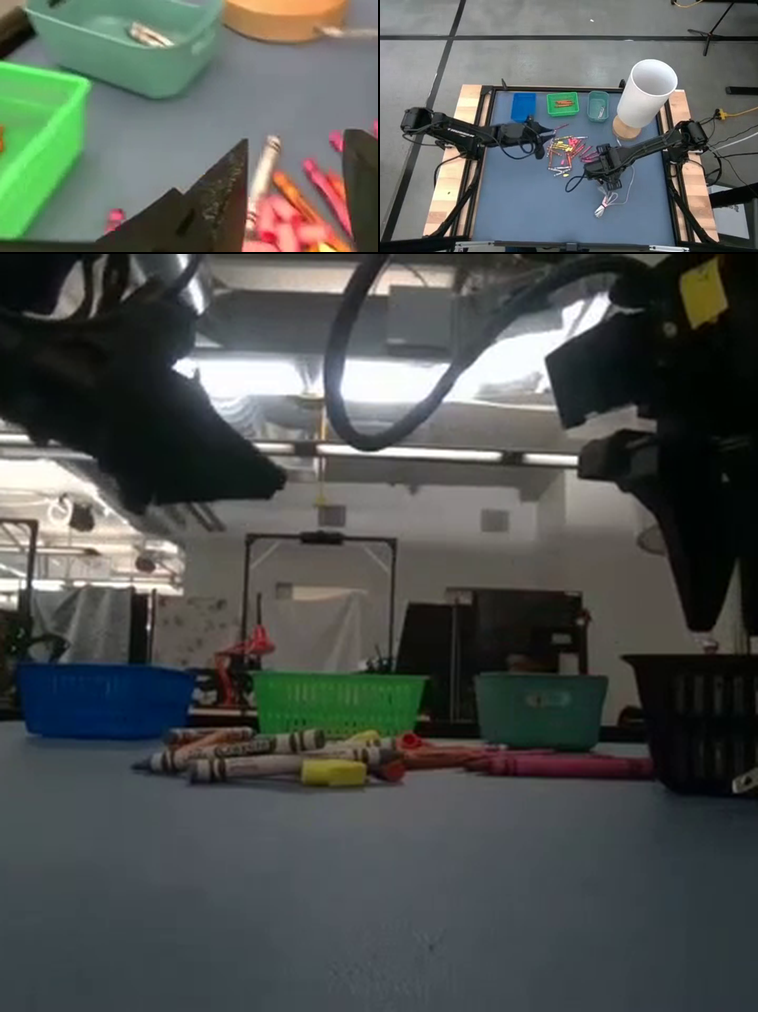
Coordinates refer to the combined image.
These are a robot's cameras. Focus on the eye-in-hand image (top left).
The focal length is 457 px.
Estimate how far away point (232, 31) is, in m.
0.45
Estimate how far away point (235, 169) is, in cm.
8.2
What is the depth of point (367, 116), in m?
0.36
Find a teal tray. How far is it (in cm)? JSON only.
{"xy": [127, 26], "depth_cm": 44.4}
